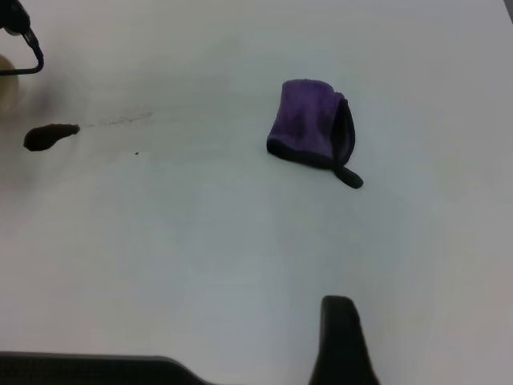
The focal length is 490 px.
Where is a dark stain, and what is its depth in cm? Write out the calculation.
Pixel: (42, 138)
Edges: (24, 142), (79, 129)
Apparent span = sqrt((79 - 24)**2 + (142 - 129)**2) = 57 px
Actual span ~ 6.8 cm
Depth = focal length * actual span / apparent span = 490 * 6.8 / 57 = 58.5 cm
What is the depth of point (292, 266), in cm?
51.5
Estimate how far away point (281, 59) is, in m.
0.68
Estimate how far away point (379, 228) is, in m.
0.54
